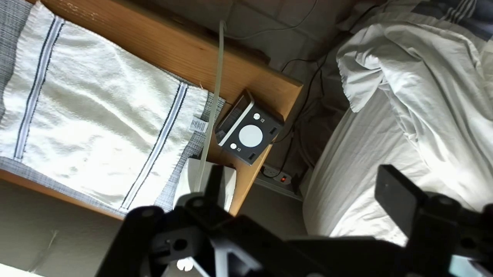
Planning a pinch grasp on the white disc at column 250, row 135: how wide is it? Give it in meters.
0.040 m

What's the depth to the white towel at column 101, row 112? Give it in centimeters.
51.8 cm

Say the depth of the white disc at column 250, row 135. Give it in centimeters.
47.1 cm

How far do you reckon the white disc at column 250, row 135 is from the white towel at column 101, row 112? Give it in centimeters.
28.0 cm

